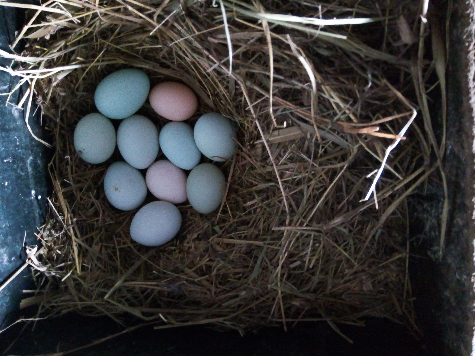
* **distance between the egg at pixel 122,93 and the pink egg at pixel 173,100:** 5.2 cm
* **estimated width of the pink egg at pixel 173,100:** 4.0 cm
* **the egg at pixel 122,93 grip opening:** 4.7 cm
